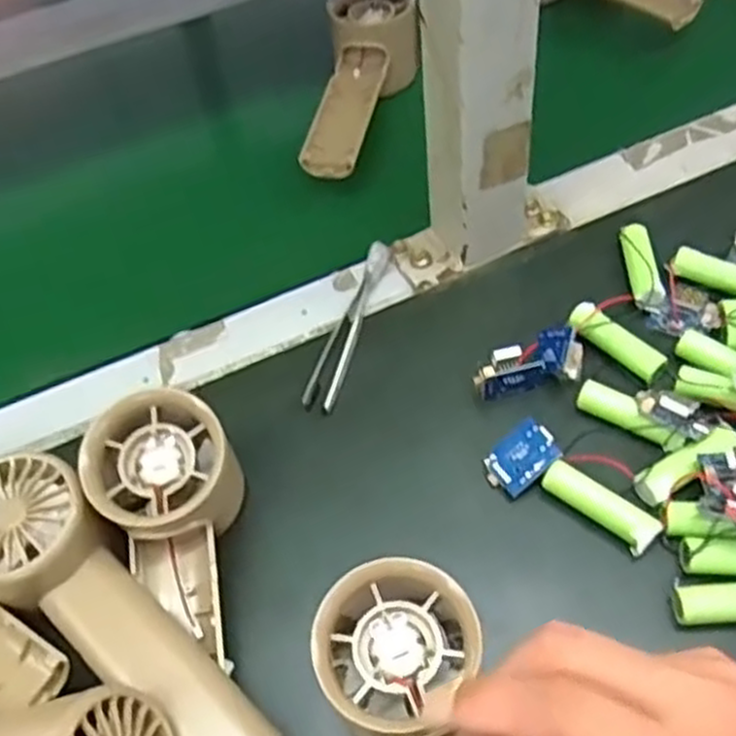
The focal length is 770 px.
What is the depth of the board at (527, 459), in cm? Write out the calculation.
Edges: (492, 486), (548, 430)
Physical size across the view ≈ 3.5 cm
Size in the image = √((548 - 492)² + (486 - 430)²) = 79 px
Depth = focal length · physical size / size in the image = 770 · 3.5 / 79 = 34.1 cm
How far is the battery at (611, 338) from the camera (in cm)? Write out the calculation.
Edges: (572, 309), (658, 371)
Physical size across the view ≈ 5.1 cm
Size in the image = √((658 - 572)² + (371 - 309)²) = 106 px
Depth = focal length · physical size / size in the image = 770 · 5.1 / 106 = 37.0 cm
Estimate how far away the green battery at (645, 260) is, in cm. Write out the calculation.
Edges: (628, 224), (653, 307)
Physical size across the view ≈ 4.5 cm
Size in the image = √((653 - 628)² + (307 - 224)²) = 87 px
Depth = focal length · physical size / size in the image = 770 · 4.5 / 87 = 39.8 cm
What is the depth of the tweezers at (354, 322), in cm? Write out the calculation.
Edges: (375, 240), (310, 407)
Physical size across the view ≈ 9.2 cm
Size in the image = √((375 - 310)² + (407 - 240)²) = 179 px
Depth = focal length · physical size / size in the image = 770 · 9.2 / 179 = 39.6 cm
